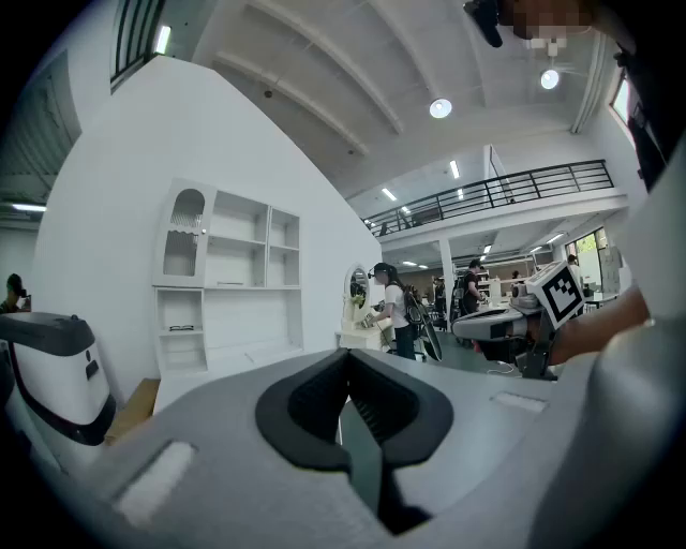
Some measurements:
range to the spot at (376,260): 283.4 centimetres.
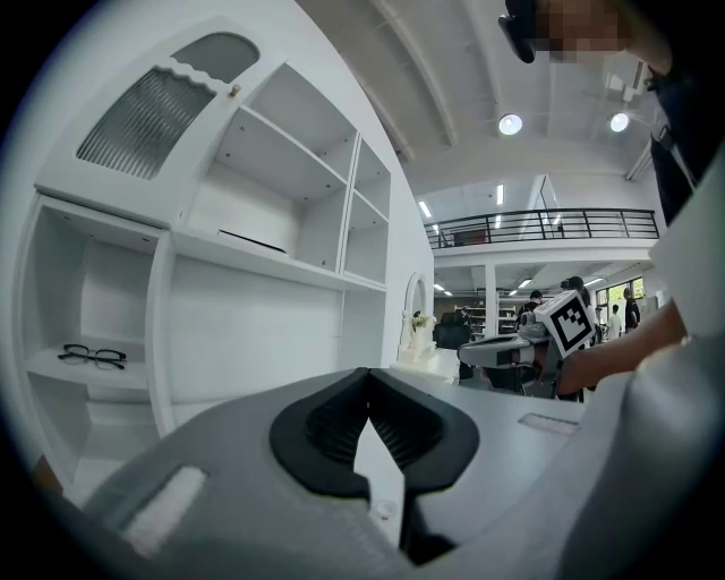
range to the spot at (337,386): 7.9 centimetres.
